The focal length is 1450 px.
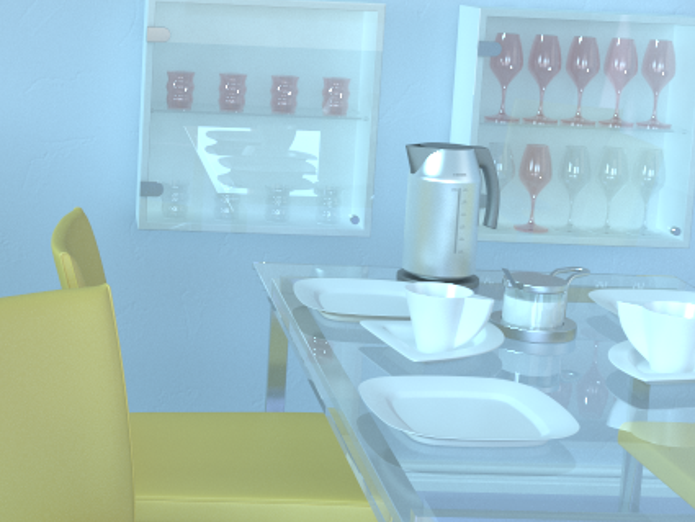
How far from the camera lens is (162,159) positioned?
8.95 feet

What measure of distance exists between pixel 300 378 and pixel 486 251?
0.47 metres

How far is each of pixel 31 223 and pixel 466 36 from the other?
3.08 ft

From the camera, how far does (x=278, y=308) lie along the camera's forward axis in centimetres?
214

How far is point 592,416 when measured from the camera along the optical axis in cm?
175

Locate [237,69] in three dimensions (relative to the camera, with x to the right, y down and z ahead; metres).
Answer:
(-0.21, -0.36, 2.72)

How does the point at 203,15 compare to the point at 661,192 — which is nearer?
the point at 203,15

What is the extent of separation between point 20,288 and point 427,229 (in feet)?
3.20

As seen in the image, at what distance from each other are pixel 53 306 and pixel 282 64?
1.15 meters

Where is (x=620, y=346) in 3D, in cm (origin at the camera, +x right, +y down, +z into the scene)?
(36, 11, 200)

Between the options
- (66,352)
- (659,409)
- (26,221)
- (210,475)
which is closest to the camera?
(66,352)

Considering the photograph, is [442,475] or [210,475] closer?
[442,475]

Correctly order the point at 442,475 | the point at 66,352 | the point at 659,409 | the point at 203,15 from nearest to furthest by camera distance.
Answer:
1. the point at 442,475
2. the point at 66,352
3. the point at 659,409
4. the point at 203,15

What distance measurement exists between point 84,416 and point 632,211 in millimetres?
1514

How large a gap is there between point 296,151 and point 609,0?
727mm

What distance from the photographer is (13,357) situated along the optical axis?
1637mm

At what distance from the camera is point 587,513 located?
1.45 metres

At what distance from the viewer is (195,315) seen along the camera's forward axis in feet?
9.74

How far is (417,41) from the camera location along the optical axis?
2.93m

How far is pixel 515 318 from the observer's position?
82.0 inches

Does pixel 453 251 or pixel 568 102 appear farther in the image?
pixel 568 102

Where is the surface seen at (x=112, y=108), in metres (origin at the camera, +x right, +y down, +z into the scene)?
(-0.47, -0.30, 2.85)

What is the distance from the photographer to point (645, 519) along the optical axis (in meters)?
1.44
